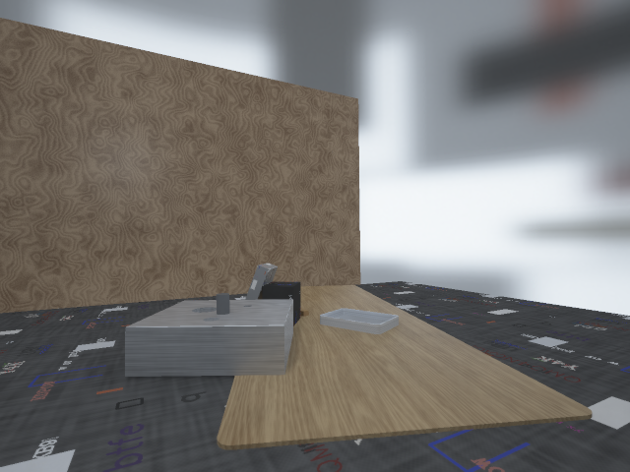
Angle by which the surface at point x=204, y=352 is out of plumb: 0 degrees
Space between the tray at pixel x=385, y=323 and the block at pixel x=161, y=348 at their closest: 5 centimeters
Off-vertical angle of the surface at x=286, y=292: 0 degrees
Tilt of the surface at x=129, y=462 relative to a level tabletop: 0 degrees
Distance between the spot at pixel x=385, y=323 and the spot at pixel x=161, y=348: 22 centimeters
